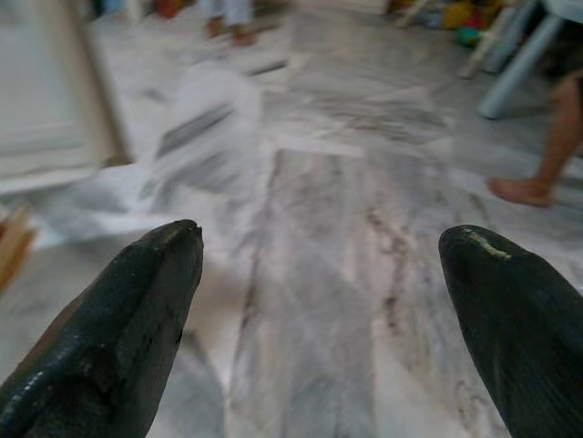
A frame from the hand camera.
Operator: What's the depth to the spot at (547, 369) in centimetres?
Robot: Roughly 6.2 centimeters.
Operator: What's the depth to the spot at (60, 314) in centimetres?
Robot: Roughly 6.2 centimeters.
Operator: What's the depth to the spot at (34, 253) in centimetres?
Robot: Roughly 89.3 centimeters.
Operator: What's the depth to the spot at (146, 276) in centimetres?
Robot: Roughly 6.8 centimeters.
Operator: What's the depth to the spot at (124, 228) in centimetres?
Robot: Roughly 95.8 centimeters.
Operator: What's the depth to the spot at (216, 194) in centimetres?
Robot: Roughly 107.1 centimeters.
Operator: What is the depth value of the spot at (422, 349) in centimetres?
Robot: Roughly 87.5 centimeters.
